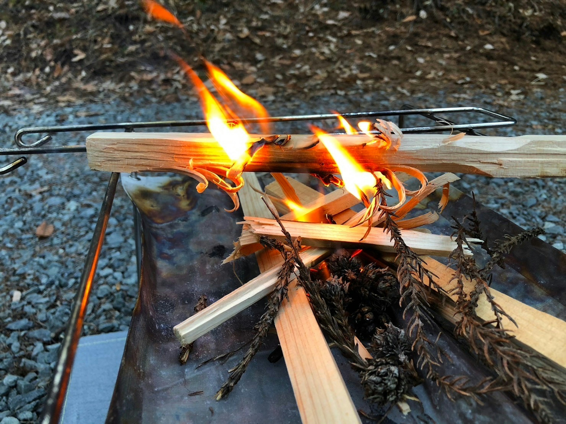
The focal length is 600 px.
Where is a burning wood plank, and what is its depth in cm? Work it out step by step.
Position in the image: (338, 237)
Edge pixels: (243, 232), (478, 241)
Span in the image = sqrt((478 - 243)^2 + (241 - 232)^2) = 235 px
Actual span ≈ 15.2 cm
Distance from the camera = focal length * actual span / span in the image = 600 * 15.2 / 235 = 38.8 cm
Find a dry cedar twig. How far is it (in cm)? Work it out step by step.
Position in the image: (423, 317)
Edge pixels: (381, 186), (457, 393)
Span in the image = sqrt((457 - 381)^2 + (393 - 186)^2) = 221 px
Actual span ≈ 12.0 cm
Distance from the camera = focal length * actual span / span in the image = 600 * 12.0 / 221 = 32.6 cm
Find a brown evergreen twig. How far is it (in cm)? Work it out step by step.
Position in the image: (264, 319)
Edge pixels: (218, 399), (294, 243)
Span in the image = sqrt((294 - 218)^2 + (399 - 243)^2) = 174 px
Actual span ≈ 9.8 cm
Distance from the camera = focal length * actual span / span in the image = 600 * 9.8 / 174 = 33.8 cm
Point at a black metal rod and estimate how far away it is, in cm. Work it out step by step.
Position in the image: (248, 120)
Edge pixels: (14, 137), (513, 120)
Span in the image = sqrt((513 - 14)^2 + (137 - 120)^2) = 499 px
Actual span ≈ 38.2 cm
Distance from the camera = focal length * actual span / span in the image = 600 * 38.2 / 499 = 45.9 cm
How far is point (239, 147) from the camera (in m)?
0.363
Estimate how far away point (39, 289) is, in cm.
62.5
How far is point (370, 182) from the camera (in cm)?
35.9
